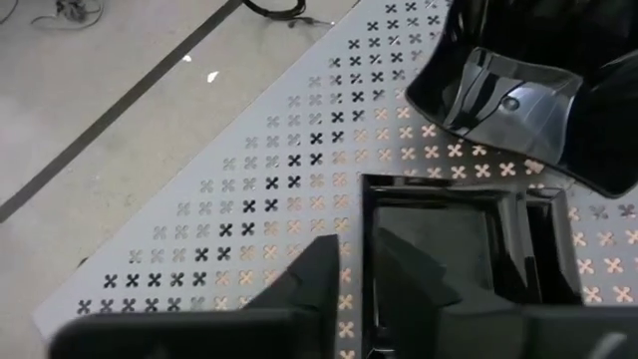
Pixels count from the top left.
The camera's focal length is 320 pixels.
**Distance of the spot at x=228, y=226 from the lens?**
approx. 158mm

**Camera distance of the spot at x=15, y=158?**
approx. 1384mm

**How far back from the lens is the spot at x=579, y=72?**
approx. 157mm

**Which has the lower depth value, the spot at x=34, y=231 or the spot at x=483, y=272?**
the spot at x=483, y=272

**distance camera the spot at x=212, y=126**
approx. 1313mm

